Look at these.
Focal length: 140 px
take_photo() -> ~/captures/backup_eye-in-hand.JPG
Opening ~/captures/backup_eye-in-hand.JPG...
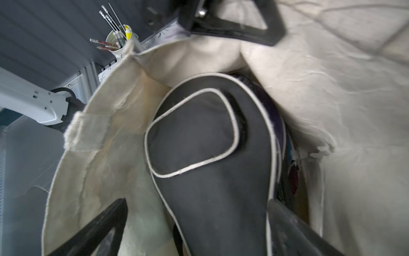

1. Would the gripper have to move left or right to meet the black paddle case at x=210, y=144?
I'd say right.
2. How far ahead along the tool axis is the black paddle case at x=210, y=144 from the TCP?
2.9 in.
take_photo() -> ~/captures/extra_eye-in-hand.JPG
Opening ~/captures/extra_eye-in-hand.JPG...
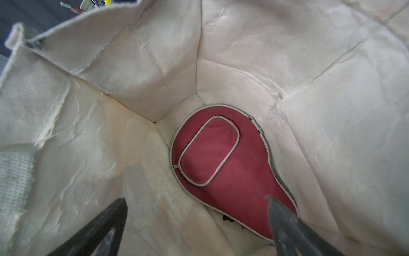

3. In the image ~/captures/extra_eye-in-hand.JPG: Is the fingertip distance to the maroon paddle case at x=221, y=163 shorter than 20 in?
yep
